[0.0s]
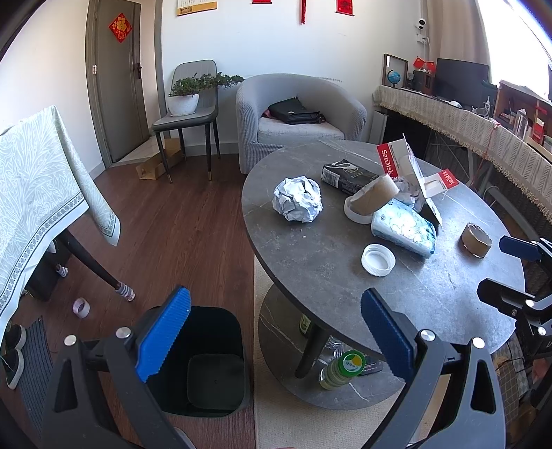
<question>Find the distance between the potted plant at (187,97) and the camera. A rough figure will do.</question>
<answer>43 in</answer>
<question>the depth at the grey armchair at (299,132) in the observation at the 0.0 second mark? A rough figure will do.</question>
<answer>42 in</answer>
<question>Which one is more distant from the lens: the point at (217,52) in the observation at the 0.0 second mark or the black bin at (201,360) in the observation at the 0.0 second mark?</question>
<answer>The point at (217,52) in the observation at the 0.0 second mark</answer>
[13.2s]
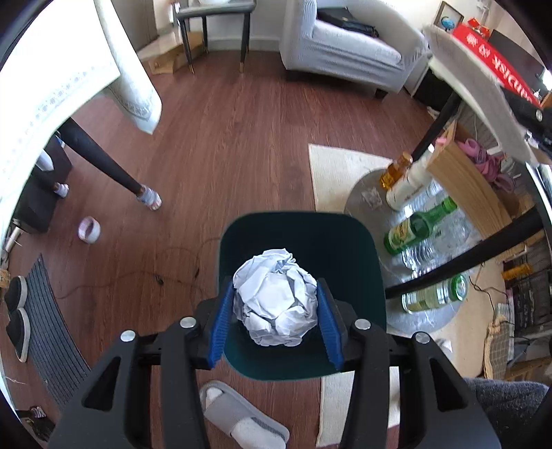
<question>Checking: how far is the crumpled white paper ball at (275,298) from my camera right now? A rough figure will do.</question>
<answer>4 in</answer>
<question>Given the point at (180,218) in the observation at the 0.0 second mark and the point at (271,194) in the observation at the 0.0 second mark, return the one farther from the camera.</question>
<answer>The point at (180,218) in the observation at the 0.0 second mark</answer>
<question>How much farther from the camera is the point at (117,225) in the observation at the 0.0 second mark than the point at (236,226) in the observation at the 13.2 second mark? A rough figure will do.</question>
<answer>8 in</answer>
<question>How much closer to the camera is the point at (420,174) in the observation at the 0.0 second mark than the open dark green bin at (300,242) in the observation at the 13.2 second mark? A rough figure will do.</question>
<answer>7 in</answer>
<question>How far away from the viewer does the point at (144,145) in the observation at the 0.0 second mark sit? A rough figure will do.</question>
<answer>85 in</answer>
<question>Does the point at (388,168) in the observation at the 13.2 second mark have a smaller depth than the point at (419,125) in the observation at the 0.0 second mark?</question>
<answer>Yes</answer>
